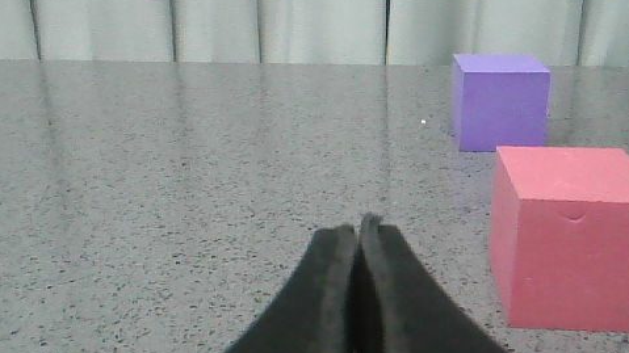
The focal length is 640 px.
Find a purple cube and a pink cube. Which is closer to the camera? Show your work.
Purple cube: pixel (502, 89), depth ≈ 45.4 cm
Pink cube: pixel (581, 218), depth ≈ 25.5 cm
Comparison: 25.5 < 45.4
Closer: pink cube
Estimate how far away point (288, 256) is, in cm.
32.8
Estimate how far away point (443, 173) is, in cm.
43.1
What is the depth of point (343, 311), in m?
0.09
